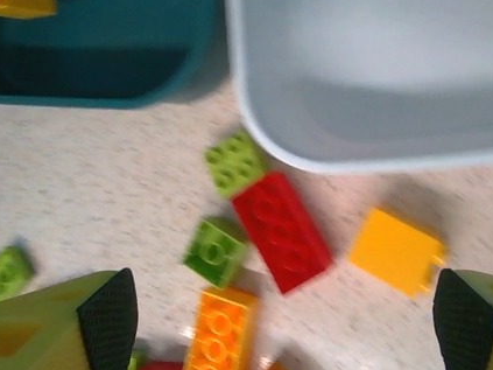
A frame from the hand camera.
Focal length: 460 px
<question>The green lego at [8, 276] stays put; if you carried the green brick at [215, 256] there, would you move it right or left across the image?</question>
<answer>Left</answer>
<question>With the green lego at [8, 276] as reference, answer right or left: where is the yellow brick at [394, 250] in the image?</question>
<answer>Right</answer>
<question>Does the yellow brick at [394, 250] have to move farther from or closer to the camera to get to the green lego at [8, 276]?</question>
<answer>Farther</answer>
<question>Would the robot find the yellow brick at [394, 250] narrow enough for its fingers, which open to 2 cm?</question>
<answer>No</answer>
